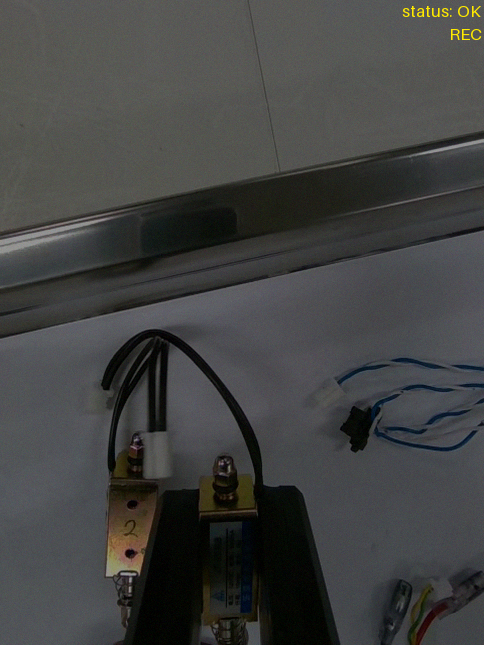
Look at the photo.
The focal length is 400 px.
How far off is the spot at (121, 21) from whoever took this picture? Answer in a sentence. From where the picture was taken, the spot at (121, 21) is about 10.5 centimeters away.
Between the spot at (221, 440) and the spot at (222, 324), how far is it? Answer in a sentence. The vector from the spot at (222, 324) to the spot at (221, 440) has a length of 3.6 centimeters.
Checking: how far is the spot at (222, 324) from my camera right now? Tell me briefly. The spot at (222, 324) is at a depth of 11.7 centimeters.
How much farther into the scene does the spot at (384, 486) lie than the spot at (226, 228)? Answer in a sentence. Compared with the spot at (226, 228), the spot at (384, 486) is farther from the lens by 4.6 centimeters.
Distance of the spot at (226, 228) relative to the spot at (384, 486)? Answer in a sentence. Measured point to point, the spot at (384, 486) and the spot at (226, 228) are 10.3 centimeters apart.
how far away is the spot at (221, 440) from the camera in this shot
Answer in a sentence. In camera coordinates, the spot at (221, 440) has a depth of 12.2 centimeters.
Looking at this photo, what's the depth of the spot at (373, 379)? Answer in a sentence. Along the camera's viewing axis, the spot at (373, 379) is 12.5 centimeters out.
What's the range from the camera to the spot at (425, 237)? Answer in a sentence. Seen from the camera, the spot at (425, 237) lies at a depth of 11.8 centimeters.
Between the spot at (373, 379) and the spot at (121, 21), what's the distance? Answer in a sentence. The segment joining the spot at (373, 379) and the spot at (121, 21) has a length of 12.5 centimeters.
